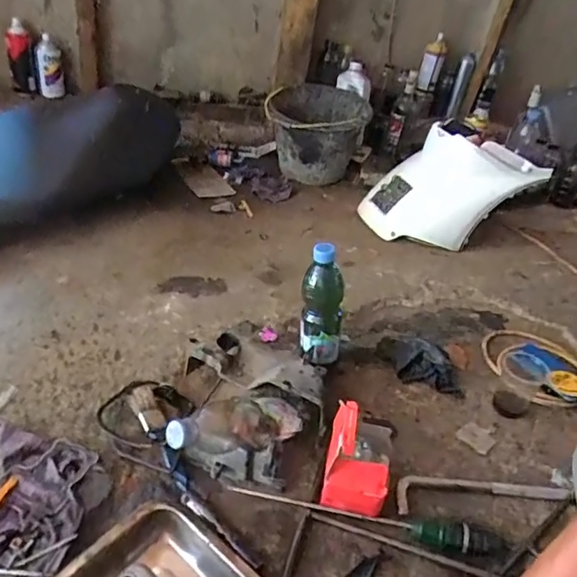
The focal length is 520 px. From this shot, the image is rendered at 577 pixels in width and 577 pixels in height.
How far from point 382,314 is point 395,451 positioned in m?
0.322

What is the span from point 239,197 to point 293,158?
20.9cm

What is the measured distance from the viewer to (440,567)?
633mm

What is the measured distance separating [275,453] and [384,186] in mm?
799

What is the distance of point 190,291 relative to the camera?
1027 mm

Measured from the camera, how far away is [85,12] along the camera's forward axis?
4.400ft

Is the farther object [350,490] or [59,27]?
[59,27]

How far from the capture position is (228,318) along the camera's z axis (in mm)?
985

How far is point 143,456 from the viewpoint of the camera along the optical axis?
72.5 centimetres

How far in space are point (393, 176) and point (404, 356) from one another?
563 millimetres

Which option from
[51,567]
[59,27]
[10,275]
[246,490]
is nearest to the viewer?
[51,567]

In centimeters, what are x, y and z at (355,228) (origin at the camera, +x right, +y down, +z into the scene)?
(16.2, -14.5, 127.2)

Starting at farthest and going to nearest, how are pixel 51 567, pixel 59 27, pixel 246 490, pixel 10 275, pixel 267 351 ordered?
pixel 59 27, pixel 10 275, pixel 267 351, pixel 246 490, pixel 51 567

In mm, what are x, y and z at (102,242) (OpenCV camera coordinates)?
(-412, -101, 1161)

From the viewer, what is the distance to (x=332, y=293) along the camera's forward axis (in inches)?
31.33

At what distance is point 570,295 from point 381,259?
42.1cm

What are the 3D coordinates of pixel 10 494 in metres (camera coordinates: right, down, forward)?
(-0.351, 0.261, 0.664)

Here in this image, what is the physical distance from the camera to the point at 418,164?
1.245m

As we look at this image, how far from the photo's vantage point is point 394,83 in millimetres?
1553

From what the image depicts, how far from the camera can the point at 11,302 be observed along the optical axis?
0.980m

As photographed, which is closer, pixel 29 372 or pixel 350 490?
pixel 350 490

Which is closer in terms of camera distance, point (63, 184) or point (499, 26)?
point (63, 184)

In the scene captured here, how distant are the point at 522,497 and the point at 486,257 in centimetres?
60.9
